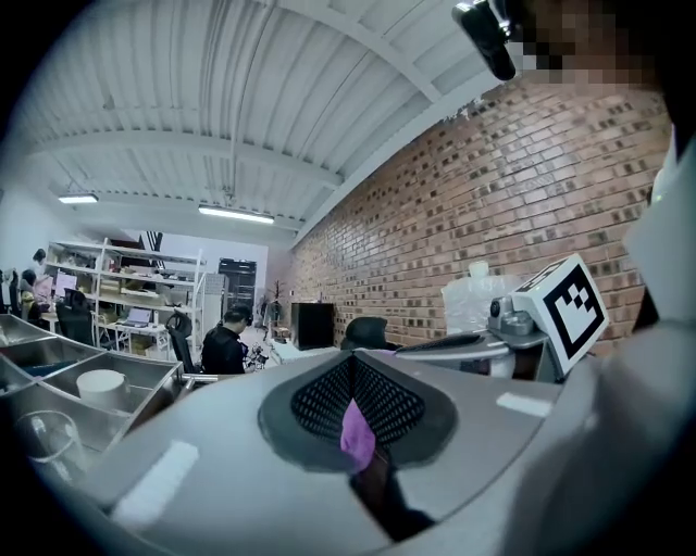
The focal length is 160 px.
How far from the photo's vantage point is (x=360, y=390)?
0.087m

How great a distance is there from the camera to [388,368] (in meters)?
0.073

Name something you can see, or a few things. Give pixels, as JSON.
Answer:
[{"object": "cloth", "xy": [358, 434]}]

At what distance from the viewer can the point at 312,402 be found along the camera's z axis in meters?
0.062

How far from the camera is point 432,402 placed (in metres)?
0.048

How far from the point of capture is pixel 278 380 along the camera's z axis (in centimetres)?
6.0

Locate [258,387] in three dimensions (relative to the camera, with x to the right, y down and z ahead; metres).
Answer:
(-0.040, 0.051, 0.053)

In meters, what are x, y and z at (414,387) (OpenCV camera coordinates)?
(0.026, 0.051, 0.057)

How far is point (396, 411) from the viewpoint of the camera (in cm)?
5.9

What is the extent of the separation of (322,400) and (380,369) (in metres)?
0.033

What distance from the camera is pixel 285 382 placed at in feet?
0.194

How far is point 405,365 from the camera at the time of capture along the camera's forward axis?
2.94 inches
